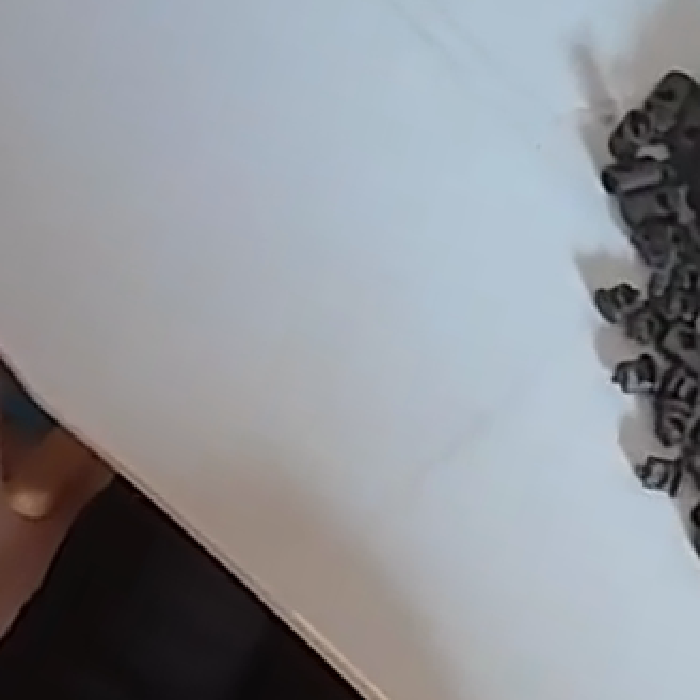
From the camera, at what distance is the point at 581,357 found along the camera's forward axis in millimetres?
351

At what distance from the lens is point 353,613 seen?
12.83 inches

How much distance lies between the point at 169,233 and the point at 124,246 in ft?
0.041

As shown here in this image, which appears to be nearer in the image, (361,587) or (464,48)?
(361,587)

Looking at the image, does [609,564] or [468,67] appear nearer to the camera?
[609,564]

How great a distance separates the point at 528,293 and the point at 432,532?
0.070 m

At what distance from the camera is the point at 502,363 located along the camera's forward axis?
35.0 cm

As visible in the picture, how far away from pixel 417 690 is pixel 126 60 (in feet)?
0.589

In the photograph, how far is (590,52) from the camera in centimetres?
38.0

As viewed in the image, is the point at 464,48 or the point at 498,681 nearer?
the point at 498,681

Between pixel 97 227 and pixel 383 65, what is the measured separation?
97 millimetres

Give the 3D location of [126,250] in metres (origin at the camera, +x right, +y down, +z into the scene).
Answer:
(-0.059, -0.026, 0.339)

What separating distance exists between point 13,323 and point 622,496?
6.33 inches

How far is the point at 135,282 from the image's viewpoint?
33.7cm

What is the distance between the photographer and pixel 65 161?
340 mm

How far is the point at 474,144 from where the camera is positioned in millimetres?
366

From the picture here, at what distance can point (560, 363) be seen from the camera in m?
0.350

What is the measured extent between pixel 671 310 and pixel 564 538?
0.225 feet

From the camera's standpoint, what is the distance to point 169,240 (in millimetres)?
343

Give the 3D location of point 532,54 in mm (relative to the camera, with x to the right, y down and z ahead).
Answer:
(54, -87, 377)

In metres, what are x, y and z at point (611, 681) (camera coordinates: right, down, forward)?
(0.062, 0.078, 0.328)
